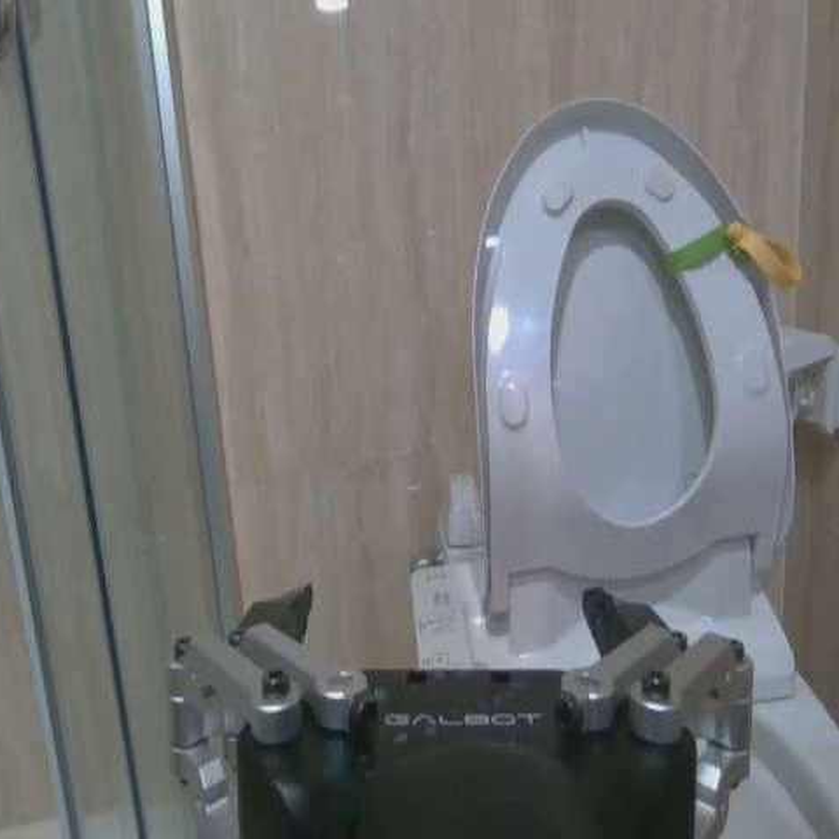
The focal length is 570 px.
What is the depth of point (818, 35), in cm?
96.2
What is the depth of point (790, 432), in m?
0.685
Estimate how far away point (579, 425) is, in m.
0.745
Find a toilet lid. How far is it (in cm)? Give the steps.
Position in the image: (637, 455)
Endpoints: (475, 360), (777, 342)
Size in the image = sqrt((777 - 475)**2 + (360 - 342)**2) = 303 px
Physical size ~ 37.1 cm
Distance = focal length * physical size / size in the image = 570 * 37.1 / 303 = 69.8 cm
